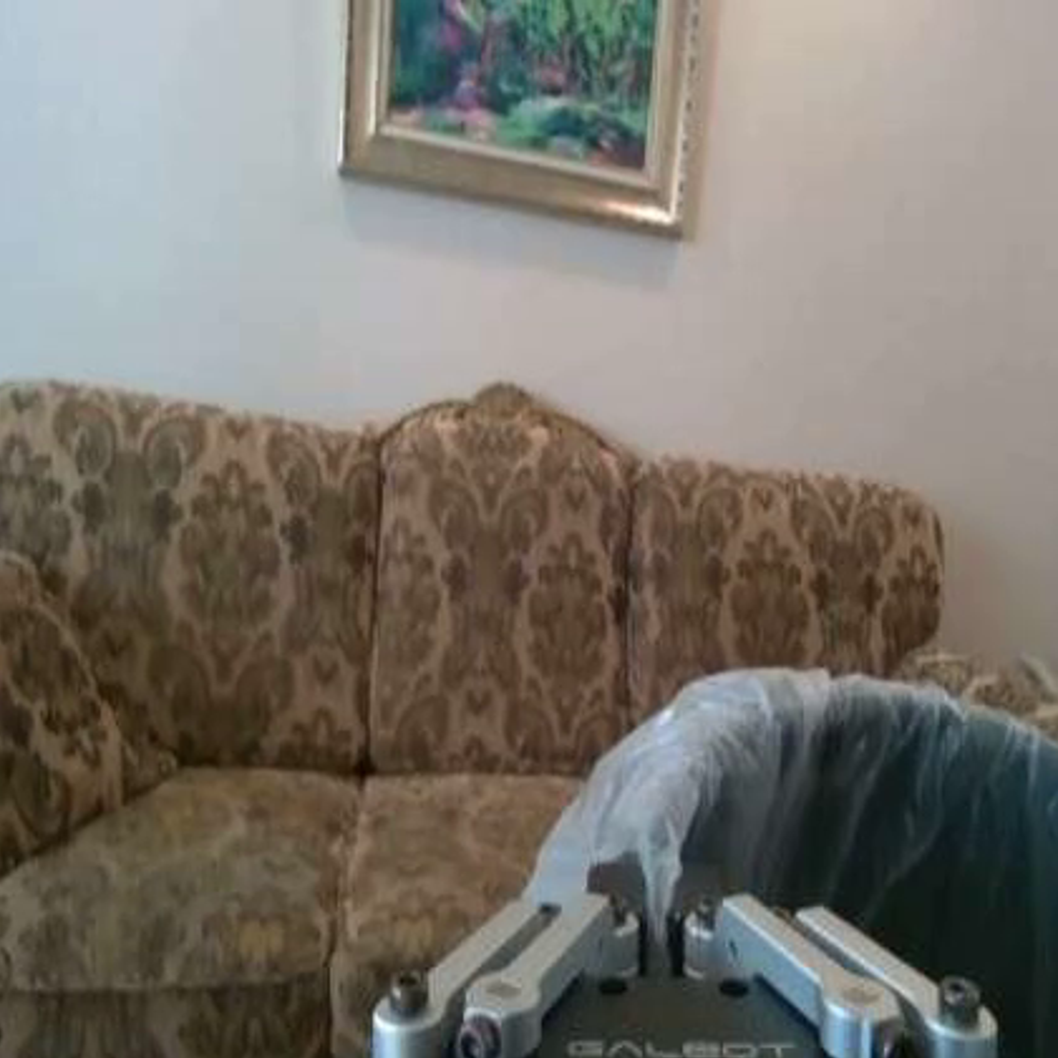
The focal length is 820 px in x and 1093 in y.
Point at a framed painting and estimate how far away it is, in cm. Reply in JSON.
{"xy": [527, 102], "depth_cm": 193.0}
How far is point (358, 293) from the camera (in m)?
1.902
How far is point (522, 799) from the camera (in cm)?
152.8
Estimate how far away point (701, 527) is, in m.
1.808
